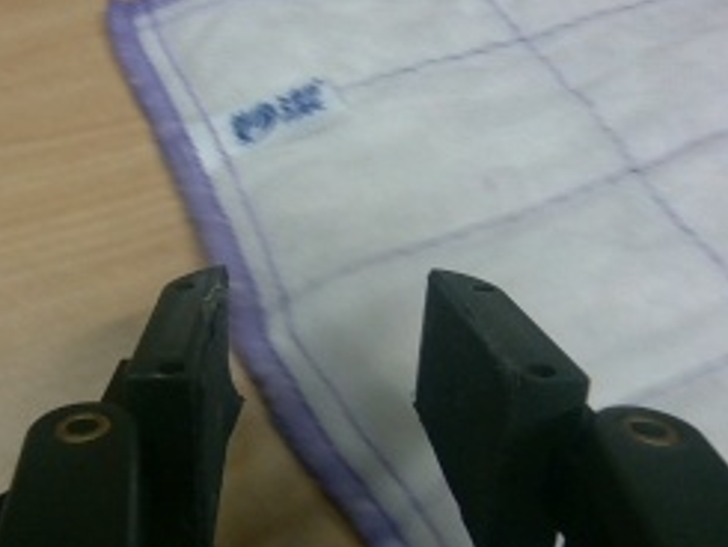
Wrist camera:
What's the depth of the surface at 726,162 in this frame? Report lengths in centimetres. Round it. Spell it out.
Seventeen centimetres
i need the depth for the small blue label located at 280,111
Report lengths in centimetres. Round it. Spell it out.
Fifteen centimetres
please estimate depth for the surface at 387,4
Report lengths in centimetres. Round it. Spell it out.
Eighteen centimetres
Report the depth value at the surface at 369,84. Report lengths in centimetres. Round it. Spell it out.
Sixteen centimetres
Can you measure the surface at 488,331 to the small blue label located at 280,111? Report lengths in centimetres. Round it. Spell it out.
Nine centimetres
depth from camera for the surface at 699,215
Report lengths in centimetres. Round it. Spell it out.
Sixteen centimetres
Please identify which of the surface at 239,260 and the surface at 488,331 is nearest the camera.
The surface at 488,331
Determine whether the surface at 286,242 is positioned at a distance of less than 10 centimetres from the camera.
No
